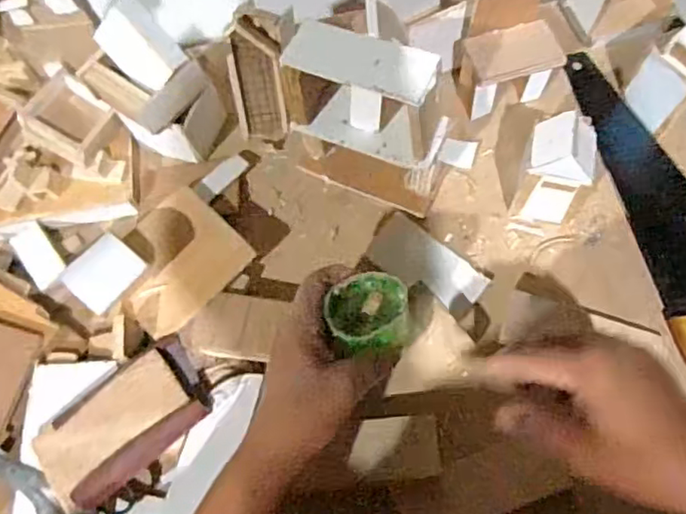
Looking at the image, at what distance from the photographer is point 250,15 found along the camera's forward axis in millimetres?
497

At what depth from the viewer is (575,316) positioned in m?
0.464

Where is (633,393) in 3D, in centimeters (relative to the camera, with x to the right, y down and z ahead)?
(16.0, 7.4, 32.7)

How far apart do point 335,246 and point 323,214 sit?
3.3 cm

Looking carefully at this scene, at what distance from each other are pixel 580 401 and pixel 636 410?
0.095ft

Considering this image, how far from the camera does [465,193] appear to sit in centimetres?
52.8

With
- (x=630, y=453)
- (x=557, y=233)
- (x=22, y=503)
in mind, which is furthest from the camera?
(x=557, y=233)

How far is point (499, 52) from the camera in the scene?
49.6 cm

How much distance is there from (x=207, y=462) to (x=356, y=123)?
27.4 cm

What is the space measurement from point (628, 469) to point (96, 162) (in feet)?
1.511

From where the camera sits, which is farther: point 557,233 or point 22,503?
point 557,233

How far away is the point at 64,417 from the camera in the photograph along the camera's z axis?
454 millimetres

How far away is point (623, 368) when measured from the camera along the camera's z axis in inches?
13.19

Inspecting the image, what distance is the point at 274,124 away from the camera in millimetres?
553

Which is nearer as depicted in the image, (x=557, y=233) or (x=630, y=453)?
(x=630, y=453)

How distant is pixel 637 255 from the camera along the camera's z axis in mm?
489

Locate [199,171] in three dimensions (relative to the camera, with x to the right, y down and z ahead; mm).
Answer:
(-127, -79, 557)

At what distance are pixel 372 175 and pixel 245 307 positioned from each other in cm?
15.4

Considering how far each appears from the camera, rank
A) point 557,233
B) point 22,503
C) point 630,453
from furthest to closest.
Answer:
point 557,233 > point 22,503 > point 630,453

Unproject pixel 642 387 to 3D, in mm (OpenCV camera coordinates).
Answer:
(166, 71, 329)

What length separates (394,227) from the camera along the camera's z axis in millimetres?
521

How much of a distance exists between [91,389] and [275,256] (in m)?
0.168
